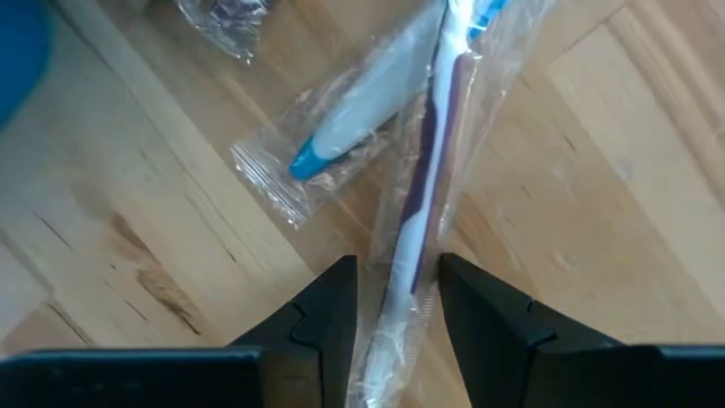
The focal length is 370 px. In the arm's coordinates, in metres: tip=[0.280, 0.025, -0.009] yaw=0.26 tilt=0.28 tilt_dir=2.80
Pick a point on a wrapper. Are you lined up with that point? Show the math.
Wrapper: pixel (228, 18)
Where the gripper would land: (405, 266)
Gap right in the picture ~ -0.051 m
Gap up in the picture ~ 0.070 m
Picture right, in the arm's axes = (cos(yaw), sin(yaw)) = (cos(0.26), sin(0.26)) = (0.966, 0.257)
Picture up, in the arm's axes = (-sin(yaw), cos(yaw)) = (-0.257, 0.966)
Move = gap right * picture right + gap up * picture up = -0.051 * (0.966, 0.257) + 0.070 * (-0.257, 0.966) = (-0.067, 0.055) m
Goal = tip + move = (0.280, 0.025) + (-0.067, 0.055) = (0.213, 0.080) m
Distance to move = sqrt((-0.067)**2 + 0.055**2) = 0.087 m
Lined up (within 0.02 m)? 0.087 >= 0.02, so no
